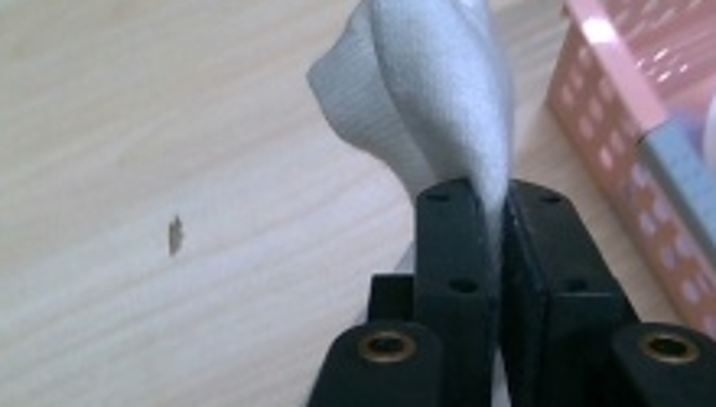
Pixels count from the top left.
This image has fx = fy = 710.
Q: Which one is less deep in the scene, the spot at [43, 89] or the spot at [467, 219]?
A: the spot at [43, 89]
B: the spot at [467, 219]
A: B
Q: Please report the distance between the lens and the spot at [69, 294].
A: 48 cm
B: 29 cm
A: B
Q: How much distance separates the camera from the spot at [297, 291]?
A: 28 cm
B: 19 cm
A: A
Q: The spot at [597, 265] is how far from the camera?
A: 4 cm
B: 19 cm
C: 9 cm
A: C
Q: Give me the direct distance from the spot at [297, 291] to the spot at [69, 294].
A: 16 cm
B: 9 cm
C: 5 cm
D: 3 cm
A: B
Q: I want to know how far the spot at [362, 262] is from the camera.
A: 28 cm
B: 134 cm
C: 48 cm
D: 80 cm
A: A
